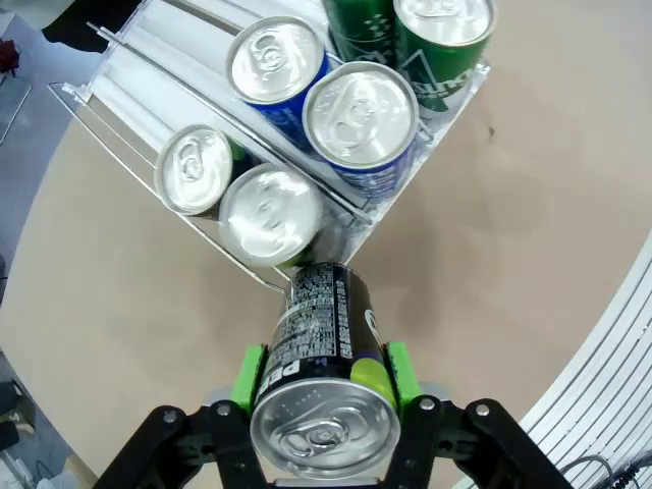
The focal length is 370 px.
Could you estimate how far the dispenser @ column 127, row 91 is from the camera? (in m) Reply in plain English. The dispenser @ column 127, row 91 is at a depth of 0.336 m.
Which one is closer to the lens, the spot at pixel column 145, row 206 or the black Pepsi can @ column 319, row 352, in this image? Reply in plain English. Between the black Pepsi can @ column 319, row 352 and the spot at pixel column 145, row 206, the nearer to the camera turns out to be the black Pepsi can @ column 319, row 352.
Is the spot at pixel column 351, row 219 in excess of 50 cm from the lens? no
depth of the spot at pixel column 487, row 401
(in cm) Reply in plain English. Relative to the camera, the spot at pixel column 487, row 401 sits at a depth of 10.1 cm.
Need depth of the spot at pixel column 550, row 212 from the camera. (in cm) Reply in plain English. The spot at pixel column 550, row 212 lies at roughly 27.3 cm from the camera.
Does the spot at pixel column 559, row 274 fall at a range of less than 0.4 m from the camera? yes
